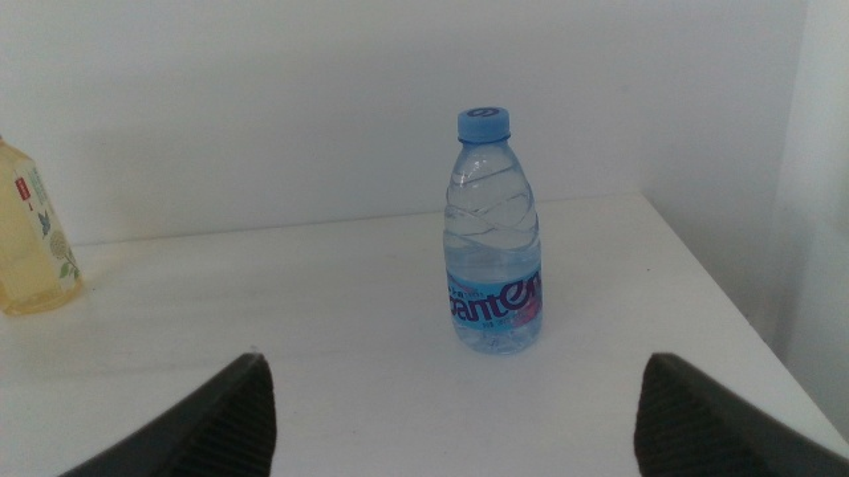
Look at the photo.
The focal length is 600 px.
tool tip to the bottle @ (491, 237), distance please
About 25.7 centimeters
